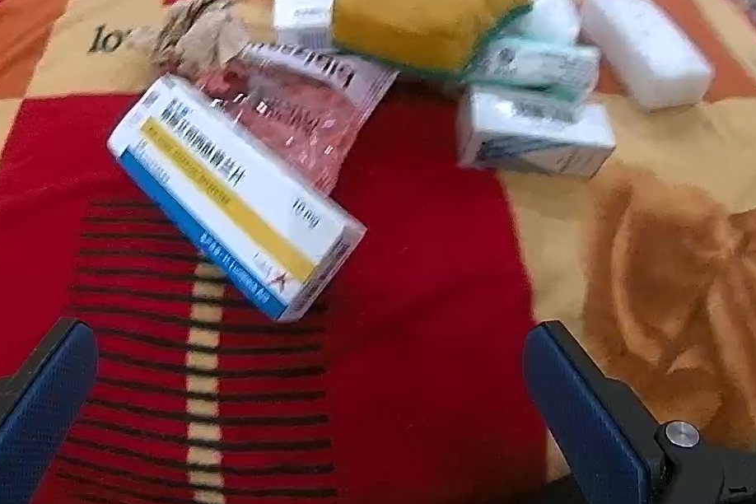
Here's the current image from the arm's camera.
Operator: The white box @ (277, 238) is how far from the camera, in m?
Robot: 0.180m or so.
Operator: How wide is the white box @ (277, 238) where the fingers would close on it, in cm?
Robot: Roughly 4.6cm.
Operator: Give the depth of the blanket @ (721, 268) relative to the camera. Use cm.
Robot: Close to 18.8cm.
